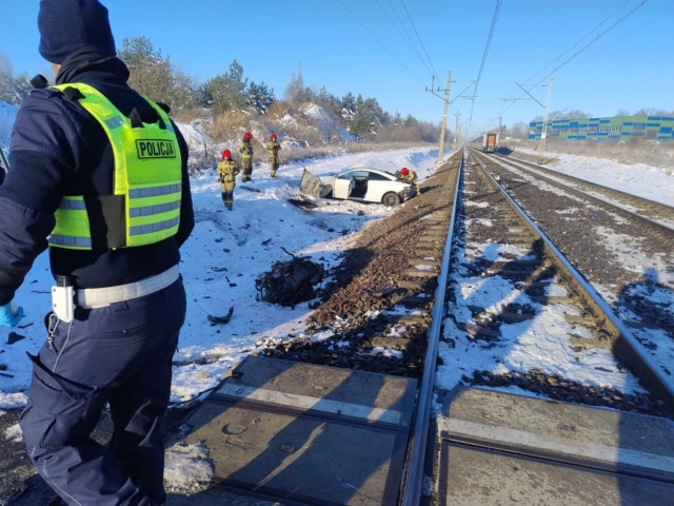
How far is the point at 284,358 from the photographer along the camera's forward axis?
3.97 meters

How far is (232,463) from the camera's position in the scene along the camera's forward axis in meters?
2.52

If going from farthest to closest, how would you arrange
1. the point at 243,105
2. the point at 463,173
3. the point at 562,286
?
the point at 243,105, the point at 463,173, the point at 562,286

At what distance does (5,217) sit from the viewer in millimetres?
1396

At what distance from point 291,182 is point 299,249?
711 centimetres

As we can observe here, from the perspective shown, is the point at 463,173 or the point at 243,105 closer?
the point at 463,173

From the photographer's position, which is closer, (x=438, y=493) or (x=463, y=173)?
(x=438, y=493)

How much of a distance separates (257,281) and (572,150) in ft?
178

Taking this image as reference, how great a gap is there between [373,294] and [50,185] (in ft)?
14.3

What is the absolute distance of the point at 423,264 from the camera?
22.2ft

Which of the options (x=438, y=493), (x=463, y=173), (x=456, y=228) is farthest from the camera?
(x=463, y=173)

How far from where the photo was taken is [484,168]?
2817 centimetres

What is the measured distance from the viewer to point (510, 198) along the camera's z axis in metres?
13.5

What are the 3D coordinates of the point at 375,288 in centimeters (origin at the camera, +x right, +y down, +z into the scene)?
(52, 48, 567)

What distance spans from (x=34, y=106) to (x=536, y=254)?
7.41 m

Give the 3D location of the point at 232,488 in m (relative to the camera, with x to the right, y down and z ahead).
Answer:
(-0.59, 1.32, 2.34)

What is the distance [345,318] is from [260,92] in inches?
1984

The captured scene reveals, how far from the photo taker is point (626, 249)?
7.84 metres

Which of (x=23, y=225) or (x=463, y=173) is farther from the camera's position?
(x=463, y=173)

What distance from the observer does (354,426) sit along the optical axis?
111 inches

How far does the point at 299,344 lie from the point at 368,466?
6.34 feet

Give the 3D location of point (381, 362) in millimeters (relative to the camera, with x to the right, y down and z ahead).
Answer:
(411, 1000, 3842)

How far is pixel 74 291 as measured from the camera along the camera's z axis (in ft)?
5.22
